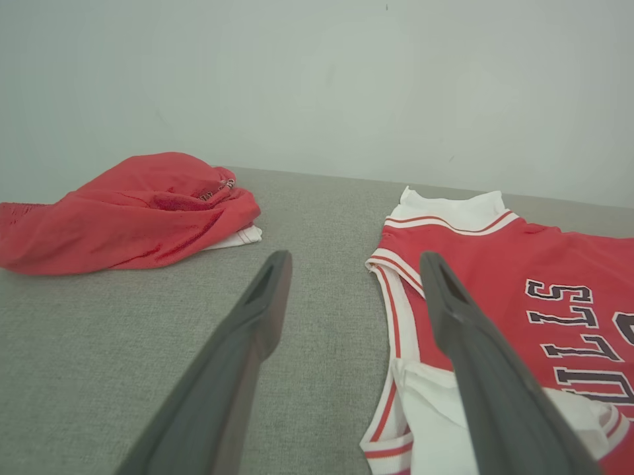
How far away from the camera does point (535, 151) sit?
0.639 metres

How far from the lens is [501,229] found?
1.083ft

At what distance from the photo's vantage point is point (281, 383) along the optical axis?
200 mm

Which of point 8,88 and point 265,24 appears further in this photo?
point 8,88

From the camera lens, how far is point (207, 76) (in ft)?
1.973

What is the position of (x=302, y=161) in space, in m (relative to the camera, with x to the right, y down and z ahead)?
(-0.028, -0.157, 0.669)

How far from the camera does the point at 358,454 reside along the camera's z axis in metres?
0.171

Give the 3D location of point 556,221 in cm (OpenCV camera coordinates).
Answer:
(31.9, -2.1, 39.6)

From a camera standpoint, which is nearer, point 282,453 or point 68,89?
point 282,453

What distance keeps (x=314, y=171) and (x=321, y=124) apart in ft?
0.311

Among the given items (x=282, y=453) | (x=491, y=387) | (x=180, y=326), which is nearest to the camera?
(x=491, y=387)

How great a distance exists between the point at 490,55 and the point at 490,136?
0.149m

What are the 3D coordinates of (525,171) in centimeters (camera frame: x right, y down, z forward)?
(45.4, -14.6, 66.0)

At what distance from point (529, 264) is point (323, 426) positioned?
0.807 ft

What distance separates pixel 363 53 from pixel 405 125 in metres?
0.153

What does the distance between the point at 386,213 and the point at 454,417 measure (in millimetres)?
245

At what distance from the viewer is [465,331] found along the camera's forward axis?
0.241ft

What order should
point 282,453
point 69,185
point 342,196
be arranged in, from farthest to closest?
1. point 69,185
2. point 342,196
3. point 282,453

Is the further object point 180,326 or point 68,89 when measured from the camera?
point 68,89

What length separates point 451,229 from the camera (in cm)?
31.8

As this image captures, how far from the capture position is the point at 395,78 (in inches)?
23.19

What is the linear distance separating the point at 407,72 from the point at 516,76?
0.208 m

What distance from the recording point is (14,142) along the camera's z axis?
0.672 meters
